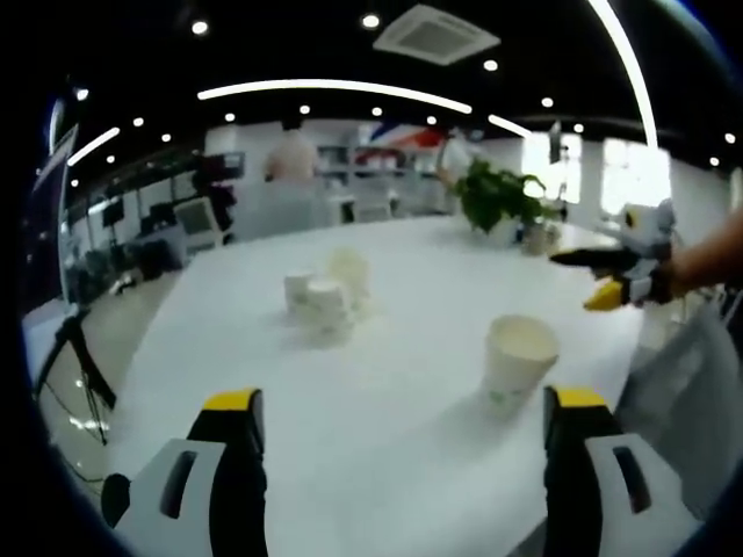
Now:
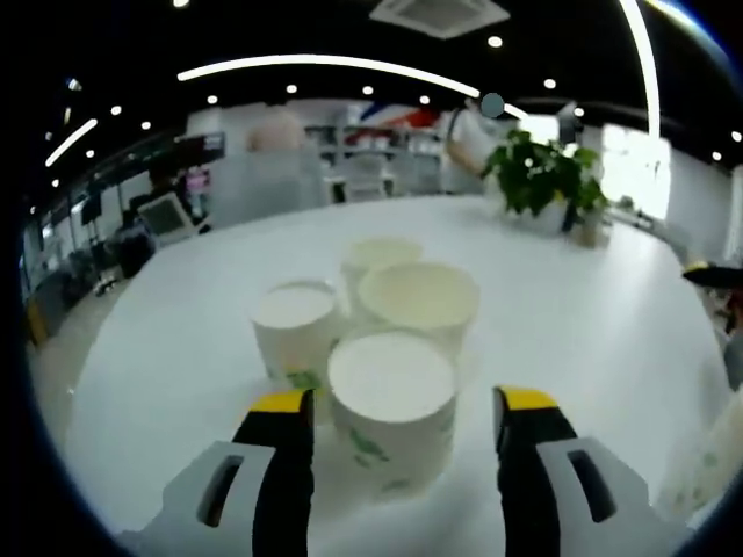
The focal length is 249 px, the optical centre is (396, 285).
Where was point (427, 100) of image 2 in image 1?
[434, 120]
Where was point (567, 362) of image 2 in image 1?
[443, 316]
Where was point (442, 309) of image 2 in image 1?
[355, 275]
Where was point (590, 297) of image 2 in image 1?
[497, 287]
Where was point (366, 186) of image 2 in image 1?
[372, 206]
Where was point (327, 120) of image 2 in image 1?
[340, 140]
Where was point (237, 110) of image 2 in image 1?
[254, 128]
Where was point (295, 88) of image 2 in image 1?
[308, 109]
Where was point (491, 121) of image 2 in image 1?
[477, 147]
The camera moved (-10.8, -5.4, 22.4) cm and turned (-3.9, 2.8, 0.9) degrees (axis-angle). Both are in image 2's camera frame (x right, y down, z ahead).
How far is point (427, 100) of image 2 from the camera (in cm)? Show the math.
Same point in image 1: (434, 120)
Lens distortion: too large to triangulate
Estimated depth ≈ 489.9 cm
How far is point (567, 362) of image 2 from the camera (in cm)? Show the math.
Same point in image 1: (443, 316)
Lens distortion: too large to triangulate
Estimated depth ≈ 19.4 cm
